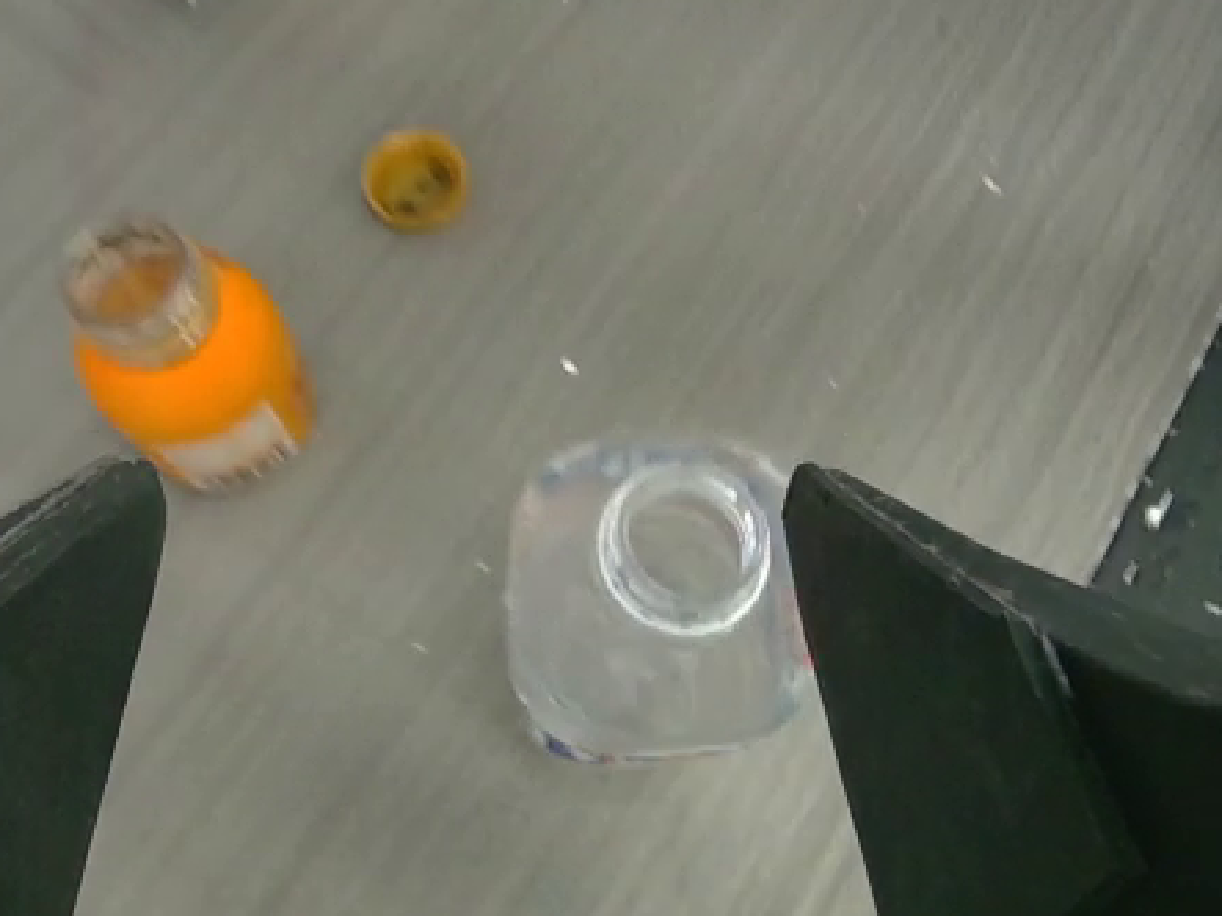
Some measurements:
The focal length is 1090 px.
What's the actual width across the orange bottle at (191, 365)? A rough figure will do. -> It's about 6 centimeters across.
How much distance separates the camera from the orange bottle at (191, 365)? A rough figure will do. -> I'd estimate 31 centimeters.
